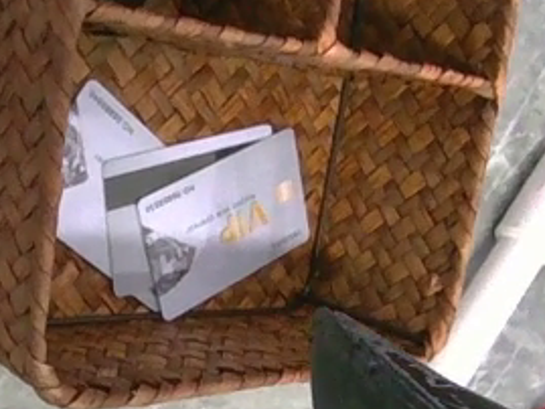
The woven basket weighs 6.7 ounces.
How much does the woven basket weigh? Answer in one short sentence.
The woven basket weighs 6.7 ounces.
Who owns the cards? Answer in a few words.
Can't tell from the photo.
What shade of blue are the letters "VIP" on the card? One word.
Gold
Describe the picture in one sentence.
Three cards lie fanned out in a compartment of a brown woven basket, with a dark object at the bottom edge.
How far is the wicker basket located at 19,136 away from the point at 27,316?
4.9 centimeters.
